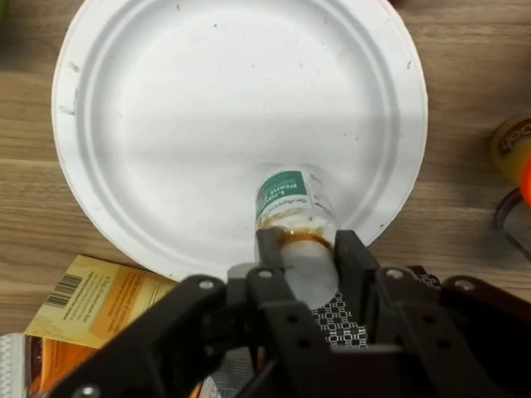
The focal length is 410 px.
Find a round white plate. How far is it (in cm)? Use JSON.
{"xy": [232, 89], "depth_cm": 24.5}
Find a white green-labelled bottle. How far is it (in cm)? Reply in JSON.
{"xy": [296, 220], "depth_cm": 17.6}
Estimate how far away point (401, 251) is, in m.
0.29
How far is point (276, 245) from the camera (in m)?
0.15
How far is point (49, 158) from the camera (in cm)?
27.4
